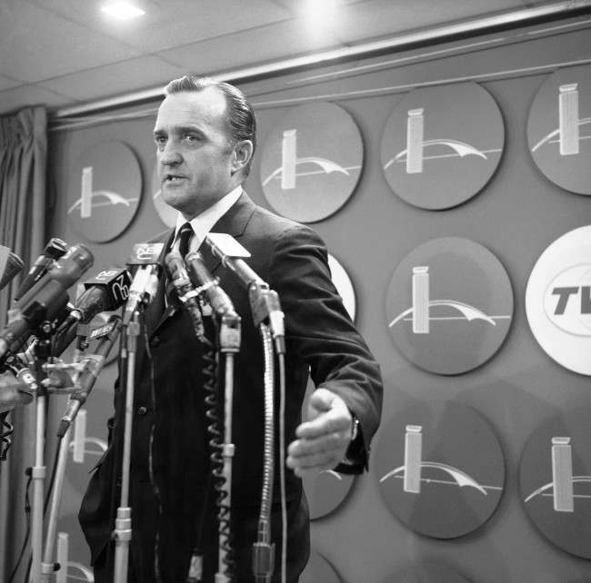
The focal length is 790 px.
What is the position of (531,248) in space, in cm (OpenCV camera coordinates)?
(76, -14, 254)

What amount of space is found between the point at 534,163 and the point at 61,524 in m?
2.50

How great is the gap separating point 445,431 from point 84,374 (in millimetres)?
1660

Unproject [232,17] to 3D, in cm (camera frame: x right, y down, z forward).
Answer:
(-22, -95, 273)

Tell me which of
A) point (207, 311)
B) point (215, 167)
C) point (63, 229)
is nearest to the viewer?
point (207, 311)

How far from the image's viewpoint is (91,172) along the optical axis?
3.62 metres

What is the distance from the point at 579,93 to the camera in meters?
2.47

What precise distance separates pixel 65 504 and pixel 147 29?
210 centimetres

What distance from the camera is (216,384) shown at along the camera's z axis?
110 cm

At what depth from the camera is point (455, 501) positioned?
8.38 feet

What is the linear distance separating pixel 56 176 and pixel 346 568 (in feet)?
7.41

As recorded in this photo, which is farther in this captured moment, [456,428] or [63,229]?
[63,229]

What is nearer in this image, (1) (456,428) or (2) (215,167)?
(2) (215,167)

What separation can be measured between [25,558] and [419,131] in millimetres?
2592

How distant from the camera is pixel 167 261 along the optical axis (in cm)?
120

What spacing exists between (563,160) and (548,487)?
40.1 inches

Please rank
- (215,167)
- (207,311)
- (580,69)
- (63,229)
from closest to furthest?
1. (207,311)
2. (215,167)
3. (580,69)
4. (63,229)

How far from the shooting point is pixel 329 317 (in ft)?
4.35

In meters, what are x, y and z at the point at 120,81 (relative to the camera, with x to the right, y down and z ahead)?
(-0.75, -0.90, 3.37)

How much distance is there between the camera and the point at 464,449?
8.43 ft

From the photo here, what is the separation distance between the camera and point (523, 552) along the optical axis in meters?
2.46

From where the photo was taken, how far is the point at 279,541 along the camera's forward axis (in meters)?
1.38

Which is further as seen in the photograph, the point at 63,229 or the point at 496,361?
the point at 63,229
